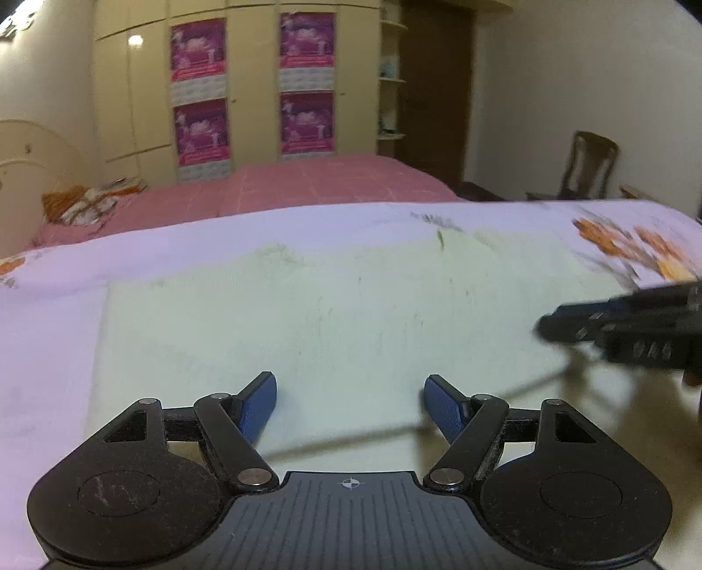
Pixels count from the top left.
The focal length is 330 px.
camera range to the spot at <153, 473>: 54mm
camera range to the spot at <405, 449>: 123mm
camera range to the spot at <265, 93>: 1840mm
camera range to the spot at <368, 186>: 1282mm
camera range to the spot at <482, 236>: 294mm
